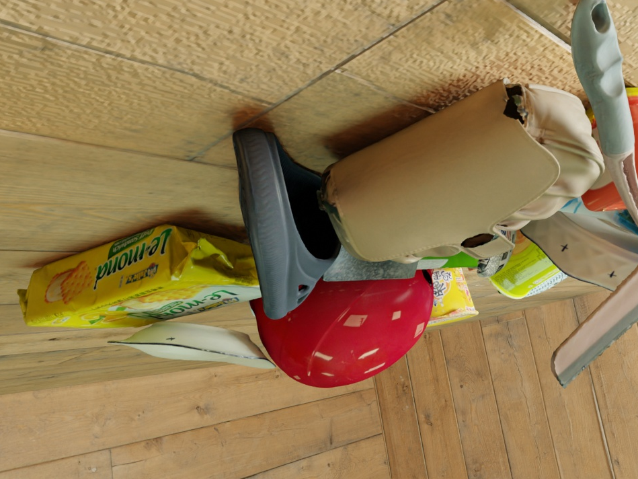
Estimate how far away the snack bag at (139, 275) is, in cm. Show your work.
Edges: (20, 306), (251, 252)
Physical size across the line of sight ~ 25.1 cm
Size in pixels = sqrt((251 - 20)**2 + (306 - 252)**2) = 237 px
Focal length ~ 620 px
Depth = focal length * physical size / size in pixels = 620 * 25.1 / 237 = 65.7 cm
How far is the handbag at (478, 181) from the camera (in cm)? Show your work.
Edges: (342, 245), (587, 120)
Physical size across the line of sight ~ 20.9 cm
Size in pixels = sqrt((587 - 342)**2 + (245 - 120)**2) = 275 px
Depth = focal length * physical size / size in pixels = 620 * 20.9 / 275 = 47.1 cm
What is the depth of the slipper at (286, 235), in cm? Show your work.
Edges: (246, 128), (289, 312)
Physical size across the line of sight ~ 15.4 cm
Size in pixels = sqrt((289 - 246)**2 + (312 - 128)**2) = 189 px
Depth = focal length * physical size / size in pixels = 620 * 15.4 / 189 = 50.5 cm
